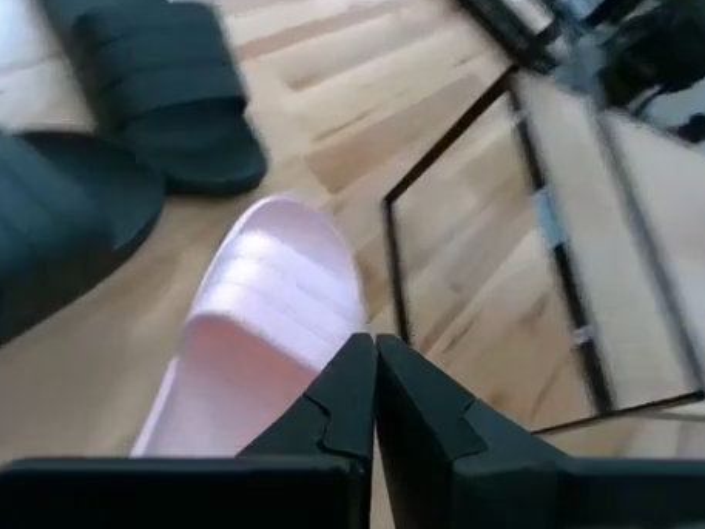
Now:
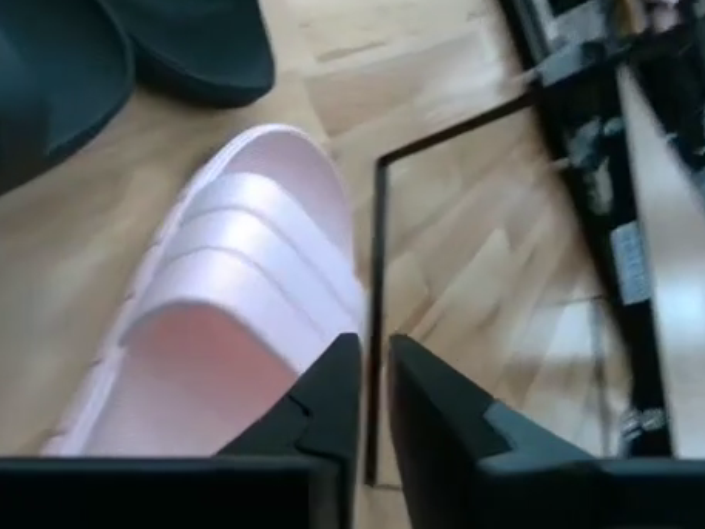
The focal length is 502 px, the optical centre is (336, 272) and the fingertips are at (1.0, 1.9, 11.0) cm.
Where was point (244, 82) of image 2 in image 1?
[242, 175]
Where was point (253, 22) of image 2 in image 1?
[245, 132]
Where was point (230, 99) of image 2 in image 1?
[238, 188]
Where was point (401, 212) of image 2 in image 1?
[415, 237]
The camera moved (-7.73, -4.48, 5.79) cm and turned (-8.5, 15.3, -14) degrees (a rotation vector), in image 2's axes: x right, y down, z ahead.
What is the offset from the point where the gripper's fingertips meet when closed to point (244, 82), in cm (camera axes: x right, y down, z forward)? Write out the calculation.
In image 1: (242, 175)
Lens distortion: small
With the camera's turn undone = (242, 175) rotated by (8.5, -15.3, 14) degrees = (126, 42)
Disparity in x = 126 - 244 = -118 px
Pixels from centre = 126 - 336 = -210 px
Depth = (focal length * move right - pixels from centre * move ahead) / disparity = (502 * (-7.73) - (-210) * 5.79) / (-118) = (-3880.46 - (-1215.9)) / (-118) = -2664.56 / (-118) = 22.6 cm
Right of the camera = (x - centre x) * depth / focal length = (244 - 336) * 22.6 / 502 = -4.1 cm
Down from the camera = (y - centre y) * depth / focal length = (82 - 272) * 22.6 / 502 = -8.6 cm
Offset = (right, down, depth) - fingertips = (-4.1, -8.6, 22.6) - (1.0, 1.9, 11.0) = (-5.1, -10.5, 11.6) cm
Between the fingers? no
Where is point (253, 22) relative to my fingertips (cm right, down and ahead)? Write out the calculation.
In image 1: (245, 132)
Lens distortion: small
With the camera's turn undone = (245, 132) rotated by (8.5, -15.3, 14) degrees = (140, -7)
Disparity in x = 140 - 253 = -113 px
Pixels from centre = 140 - 336 = -196 px
Depth = (focal length * move right - pixels from centre * move ahead) / disparity = (502 * (-7.73) - (-196) * 5.79) / (-113) = (-3880.46 - (-1134.84)) / (-113) = -2745.62 / (-113) = 24.3 cm
Right of the camera = (x - centre x) * depth / focal length = (253 - 336) * 24.3 / 502 = -4.0 cm
Down from the camera = (y - centre y) * depth / focal length = (22 - 272) * 24.3 / 502 = -12.1 cm
Offset = (right, down, depth) - fingertips = (-4.0, -12.1, 24.3) - (1.0, 1.9, 11.0) = (-5.0, -14.0, 13.3) cm
Between the fingers? no
